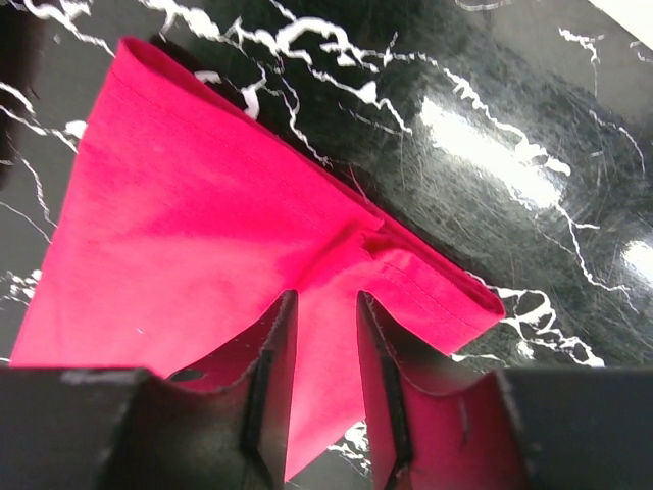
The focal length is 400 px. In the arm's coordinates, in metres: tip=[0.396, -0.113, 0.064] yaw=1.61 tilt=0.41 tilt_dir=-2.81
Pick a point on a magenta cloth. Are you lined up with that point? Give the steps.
Magenta cloth: pixel (196, 216)
Where the gripper would land: (336, 254)
Error right in the picture: about -0.068 m
Error up in the picture: about 0.014 m
Picture right, in the arm's axes = (cos(yaw), sin(yaw)) = (cos(1.61), sin(1.61)) = (-0.039, 0.999)
Picture up, in the arm's axes = (-sin(yaw), cos(yaw)) = (-0.999, -0.039)
Move = error right * picture right + error up * picture up = -0.068 * (-0.039, 0.999) + 0.014 * (-0.999, -0.039) = (-0.011, -0.068) m
New position = tip + move = (0.396, -0.113) + (-0.011, -0.068) = (0.385, -0.181) m
Distance to move = sqrt((-0.011)^2 + (-0.068)^2) = 0.069 m
Lined up (within 0.02 m)? 0.069 >= 0.02, so no
